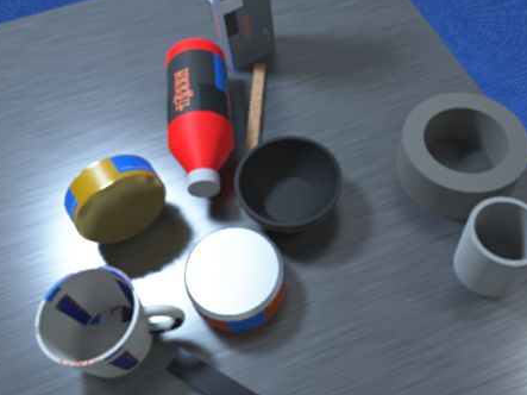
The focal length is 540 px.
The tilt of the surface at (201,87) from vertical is 74°.
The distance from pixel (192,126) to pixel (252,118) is 9 cm.
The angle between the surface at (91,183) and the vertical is 75°.
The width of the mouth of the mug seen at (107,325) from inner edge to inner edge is 7 cm.
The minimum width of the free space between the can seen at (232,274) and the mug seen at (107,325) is 1 cm.
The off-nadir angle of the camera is 32°.
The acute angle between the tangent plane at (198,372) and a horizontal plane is 0°.
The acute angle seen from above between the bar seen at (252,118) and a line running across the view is 86°.
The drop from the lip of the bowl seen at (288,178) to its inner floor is 4 cm.
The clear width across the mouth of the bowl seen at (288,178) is 9 cm.
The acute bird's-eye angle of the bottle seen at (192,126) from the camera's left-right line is 84°.
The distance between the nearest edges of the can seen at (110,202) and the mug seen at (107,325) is 4 cm.
